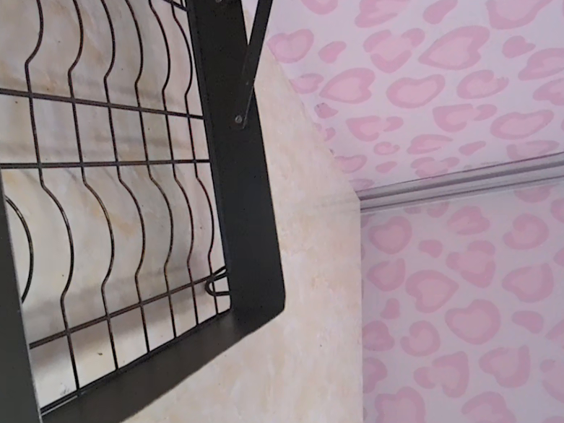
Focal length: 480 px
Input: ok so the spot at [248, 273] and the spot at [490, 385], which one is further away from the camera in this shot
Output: spot at [490, 385]
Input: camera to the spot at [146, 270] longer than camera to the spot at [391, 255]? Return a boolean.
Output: False
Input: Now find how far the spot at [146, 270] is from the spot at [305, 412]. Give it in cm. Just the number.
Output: 35.6
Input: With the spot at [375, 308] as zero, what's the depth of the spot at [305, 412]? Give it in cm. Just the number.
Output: -36.5
